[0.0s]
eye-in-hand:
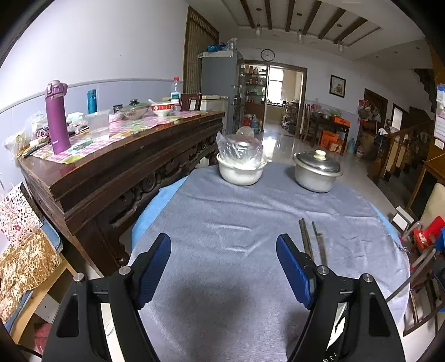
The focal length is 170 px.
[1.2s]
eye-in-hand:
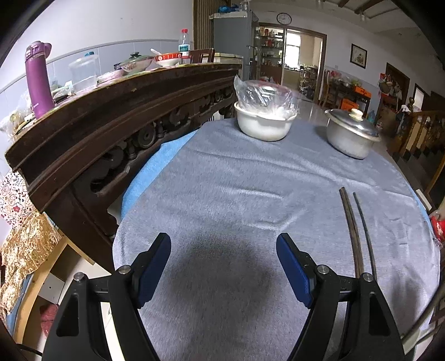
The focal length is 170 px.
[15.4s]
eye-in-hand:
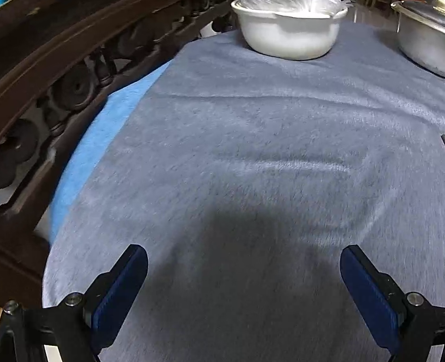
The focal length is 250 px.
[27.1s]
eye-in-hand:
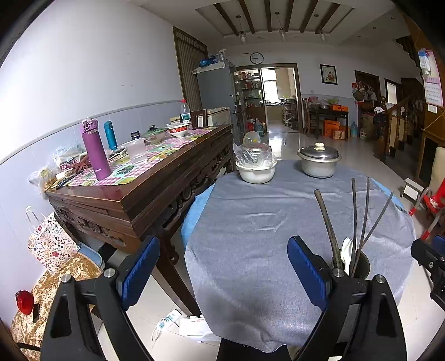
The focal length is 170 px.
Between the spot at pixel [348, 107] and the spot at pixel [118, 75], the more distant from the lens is the spot at pixel [348, 107].
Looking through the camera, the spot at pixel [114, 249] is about 127.4 cm away.
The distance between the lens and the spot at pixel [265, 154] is 66.5 cm.
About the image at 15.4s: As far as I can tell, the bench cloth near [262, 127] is 24.2 cm from the camera.
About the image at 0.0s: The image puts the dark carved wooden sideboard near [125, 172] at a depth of 36.6 cm.
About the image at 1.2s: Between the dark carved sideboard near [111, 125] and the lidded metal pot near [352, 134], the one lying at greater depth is the lidded metal pot.
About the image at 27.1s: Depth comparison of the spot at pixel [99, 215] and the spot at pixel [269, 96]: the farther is the spot at pixel [269, 96].
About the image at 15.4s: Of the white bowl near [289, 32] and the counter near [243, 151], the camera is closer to the counter.
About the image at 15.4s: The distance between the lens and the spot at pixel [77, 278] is 16.5 cm.
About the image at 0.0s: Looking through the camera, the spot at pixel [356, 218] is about 45.2 cm away.
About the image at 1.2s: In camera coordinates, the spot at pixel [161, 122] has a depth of 38.8 cm.
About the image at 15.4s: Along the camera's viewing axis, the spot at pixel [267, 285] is 15.1 cm out.
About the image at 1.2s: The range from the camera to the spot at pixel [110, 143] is 25.5 cm.
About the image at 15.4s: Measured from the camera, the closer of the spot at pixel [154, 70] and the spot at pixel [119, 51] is the spot at pixel [119, 51].
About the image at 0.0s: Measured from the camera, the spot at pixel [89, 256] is 27.4 cm away.
